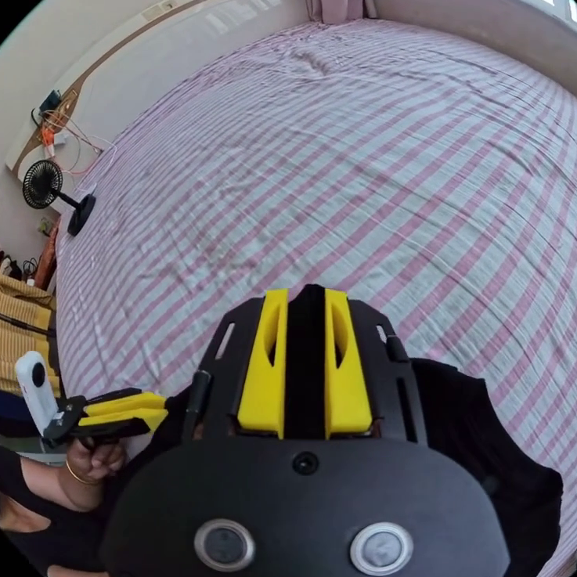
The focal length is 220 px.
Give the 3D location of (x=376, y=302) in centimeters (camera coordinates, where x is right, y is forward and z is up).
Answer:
(10.5, 24.7, -1.7)

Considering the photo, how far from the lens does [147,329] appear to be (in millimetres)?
368

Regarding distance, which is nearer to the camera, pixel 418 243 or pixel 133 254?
pixel 418 243

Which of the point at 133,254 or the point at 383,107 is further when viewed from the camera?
the point at 133,254

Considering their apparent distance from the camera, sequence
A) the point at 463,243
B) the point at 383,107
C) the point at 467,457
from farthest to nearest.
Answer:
the point at 383,107 → the point at 463,243 → the point at 467,457

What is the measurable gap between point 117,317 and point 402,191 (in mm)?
618

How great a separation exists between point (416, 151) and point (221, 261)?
390mm

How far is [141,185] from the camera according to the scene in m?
0.58

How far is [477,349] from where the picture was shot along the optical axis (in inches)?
7.09

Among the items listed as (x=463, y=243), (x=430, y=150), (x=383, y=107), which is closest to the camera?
(x=463, y=243)

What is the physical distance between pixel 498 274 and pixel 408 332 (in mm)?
144

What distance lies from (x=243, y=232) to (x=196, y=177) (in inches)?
9.87

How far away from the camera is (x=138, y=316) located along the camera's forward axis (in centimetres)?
38.9

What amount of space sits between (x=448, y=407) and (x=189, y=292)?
1.301ft

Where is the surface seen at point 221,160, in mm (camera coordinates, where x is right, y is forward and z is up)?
(-165, 462, 305)

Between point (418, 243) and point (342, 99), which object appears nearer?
point (418, 243)

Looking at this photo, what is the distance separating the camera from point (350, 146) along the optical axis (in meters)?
0.35

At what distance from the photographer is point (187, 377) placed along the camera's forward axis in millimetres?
306

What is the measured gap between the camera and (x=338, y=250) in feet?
0.96

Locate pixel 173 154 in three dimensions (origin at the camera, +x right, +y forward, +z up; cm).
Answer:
(-37.2, 57.0, 42.1)

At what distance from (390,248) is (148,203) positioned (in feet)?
2.00

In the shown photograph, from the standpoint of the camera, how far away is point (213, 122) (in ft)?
1.85

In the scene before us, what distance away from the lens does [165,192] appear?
0.50 meters
